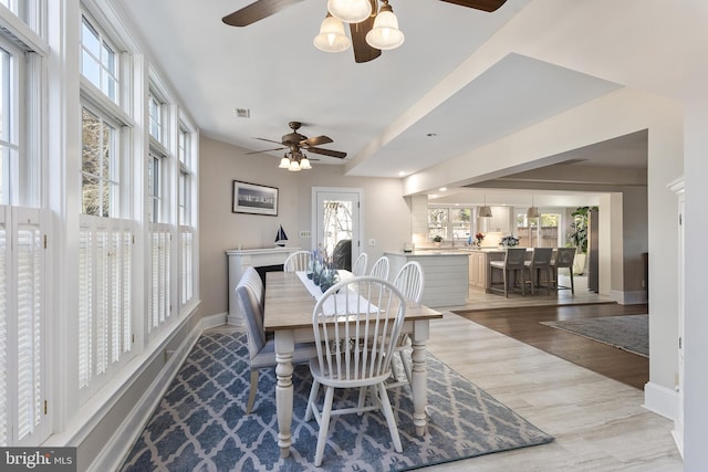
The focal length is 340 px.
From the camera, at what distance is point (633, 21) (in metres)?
1.37

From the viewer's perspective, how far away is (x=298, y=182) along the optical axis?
595 cm

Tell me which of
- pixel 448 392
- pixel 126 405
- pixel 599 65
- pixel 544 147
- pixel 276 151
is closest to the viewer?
pixel 599 65

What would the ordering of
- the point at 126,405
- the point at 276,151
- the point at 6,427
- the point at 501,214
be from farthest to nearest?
the point at 501,214 → the point at 276,151 → the point at 126,405 → the point at 6,427

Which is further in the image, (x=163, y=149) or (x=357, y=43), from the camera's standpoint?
(x=163, y=149)

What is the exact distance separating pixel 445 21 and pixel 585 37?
2.39 feet

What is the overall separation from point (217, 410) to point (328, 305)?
1.10m

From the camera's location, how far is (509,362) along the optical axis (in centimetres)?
324

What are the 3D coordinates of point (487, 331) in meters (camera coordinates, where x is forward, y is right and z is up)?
(4.29, 1.70, -1.21)

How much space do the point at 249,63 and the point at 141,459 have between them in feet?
8.52

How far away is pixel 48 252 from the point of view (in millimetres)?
1348

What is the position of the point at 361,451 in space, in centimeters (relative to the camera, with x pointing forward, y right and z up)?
(188, 4, -120)

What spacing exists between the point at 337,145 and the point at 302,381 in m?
3.25

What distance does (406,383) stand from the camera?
2.45 meters

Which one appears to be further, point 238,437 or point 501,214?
point 501,214

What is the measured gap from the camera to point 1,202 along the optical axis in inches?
47.3

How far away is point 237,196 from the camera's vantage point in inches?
189

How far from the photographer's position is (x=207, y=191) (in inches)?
172

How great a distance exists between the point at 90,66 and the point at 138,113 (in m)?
0.47

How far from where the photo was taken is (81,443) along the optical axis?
146cm

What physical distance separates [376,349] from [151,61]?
8.20 ft

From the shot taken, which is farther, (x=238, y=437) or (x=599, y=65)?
(x=238, y=437)

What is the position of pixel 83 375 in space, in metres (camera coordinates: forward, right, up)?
(1.64, -1.32, -0.68)
